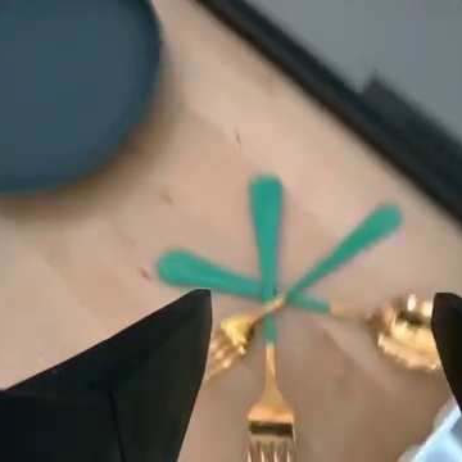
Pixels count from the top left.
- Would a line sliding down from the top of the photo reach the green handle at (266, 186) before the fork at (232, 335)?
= yes
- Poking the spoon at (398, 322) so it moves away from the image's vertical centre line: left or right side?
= left
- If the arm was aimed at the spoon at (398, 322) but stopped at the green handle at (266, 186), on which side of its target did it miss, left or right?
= left
